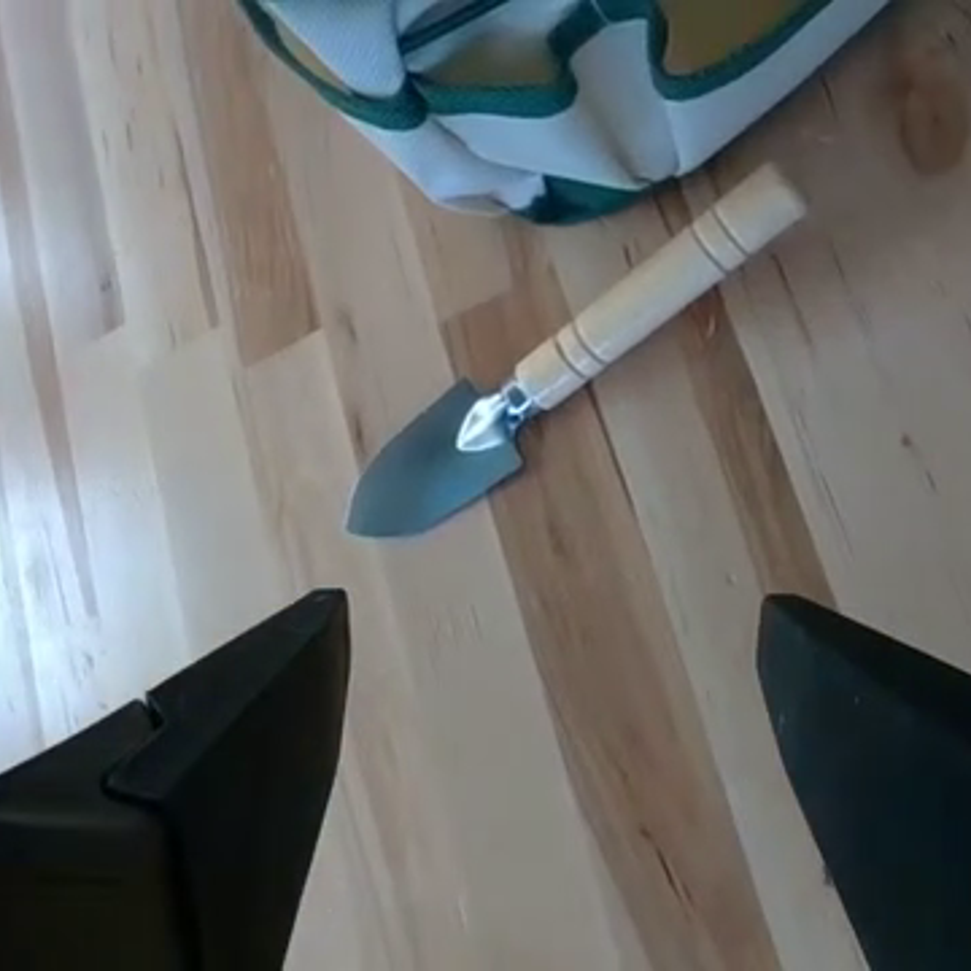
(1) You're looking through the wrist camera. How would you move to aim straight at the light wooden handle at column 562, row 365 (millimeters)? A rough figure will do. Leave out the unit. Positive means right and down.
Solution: +16, -3
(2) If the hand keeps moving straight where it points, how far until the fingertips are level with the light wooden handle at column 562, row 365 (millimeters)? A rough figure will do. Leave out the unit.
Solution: 158
